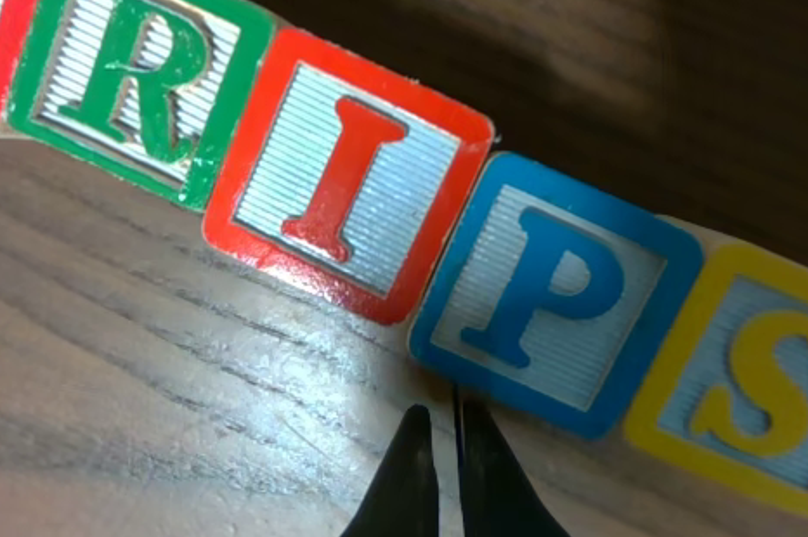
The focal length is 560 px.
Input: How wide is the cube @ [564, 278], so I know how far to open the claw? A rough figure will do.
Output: ~3 centimeters
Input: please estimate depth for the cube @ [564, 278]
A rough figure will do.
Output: ~7 centimeters
